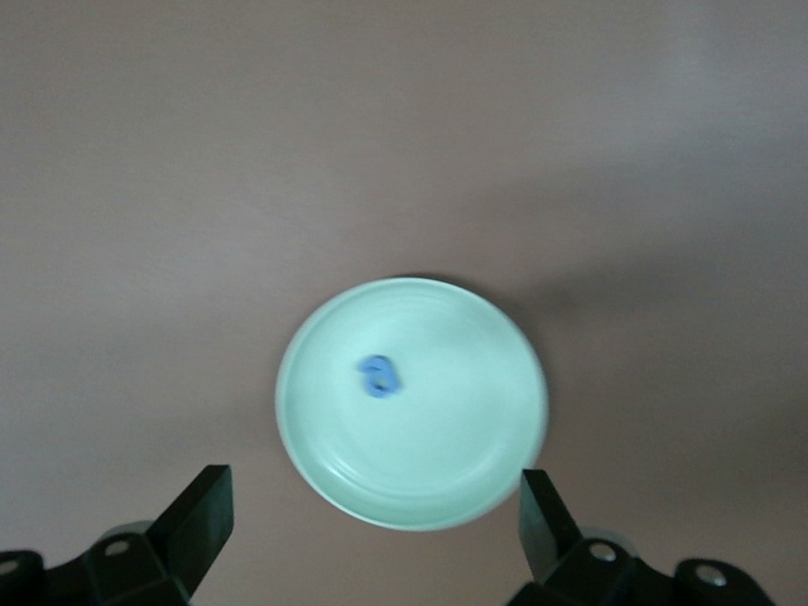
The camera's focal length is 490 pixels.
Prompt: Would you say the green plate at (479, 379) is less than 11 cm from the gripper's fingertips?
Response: no

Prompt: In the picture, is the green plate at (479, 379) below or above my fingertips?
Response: above

